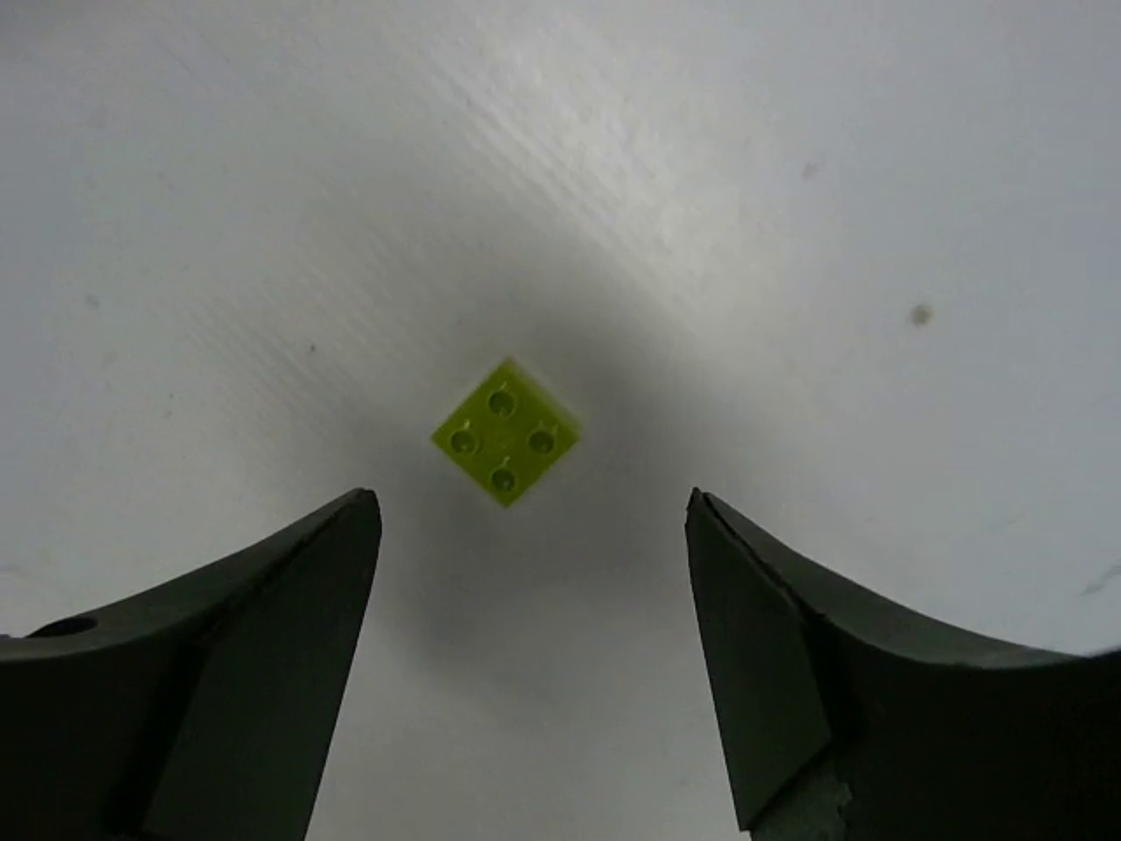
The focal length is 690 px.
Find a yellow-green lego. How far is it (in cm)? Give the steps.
Location: (508, 433)
Opposite edges: (469, 473), (547, 393)
Size in pixels = sqrt((547 - 469)^2 + (473 - 393)^2) = 112 px
Physical size: about 3.4 cm
Depth = focal length * physical size / size in pixels = 690 * 3.4 / 112 = 20.9 cm
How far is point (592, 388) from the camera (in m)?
0.211
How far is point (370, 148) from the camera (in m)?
0.196
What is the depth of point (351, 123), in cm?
19.5
